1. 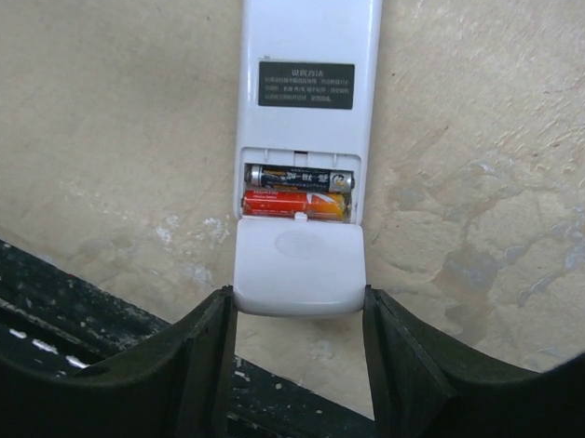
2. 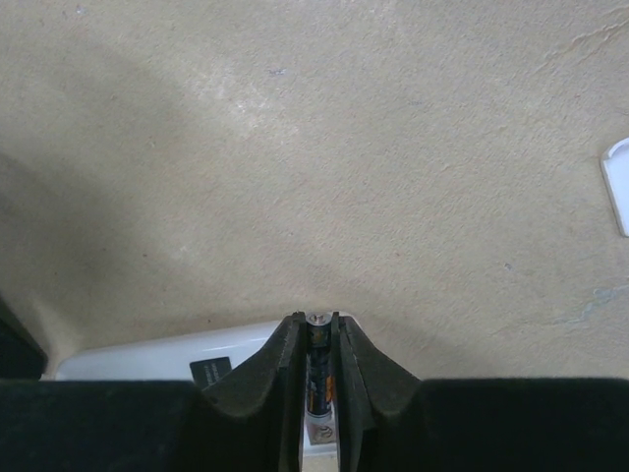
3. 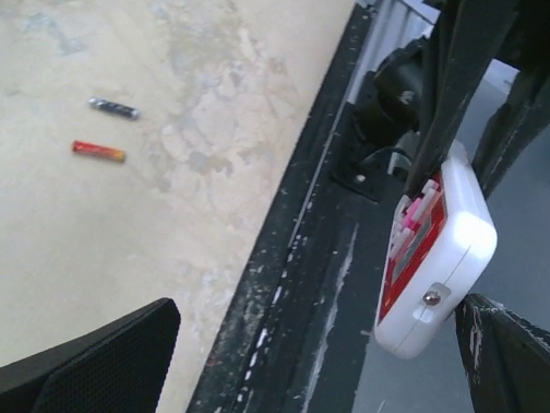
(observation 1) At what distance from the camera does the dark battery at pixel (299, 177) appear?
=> Maybe 16.6 cm.
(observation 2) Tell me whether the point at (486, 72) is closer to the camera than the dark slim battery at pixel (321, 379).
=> no
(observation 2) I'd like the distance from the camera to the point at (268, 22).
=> Estimated at 16.9 cm.
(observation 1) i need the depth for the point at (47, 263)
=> About 19.9 cm from the camera.
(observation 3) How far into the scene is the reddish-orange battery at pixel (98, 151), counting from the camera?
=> 46.4 cm, roughly.
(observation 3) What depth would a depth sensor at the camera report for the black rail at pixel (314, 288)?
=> About 48.8 cm from the camera.
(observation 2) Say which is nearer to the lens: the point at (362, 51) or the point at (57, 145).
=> Should be the point at (362, 51).
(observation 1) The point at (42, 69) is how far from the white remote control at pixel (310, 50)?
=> approx 12.3 cm
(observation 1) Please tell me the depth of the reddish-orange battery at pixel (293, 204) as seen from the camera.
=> Somewhere near 16.7 cm.
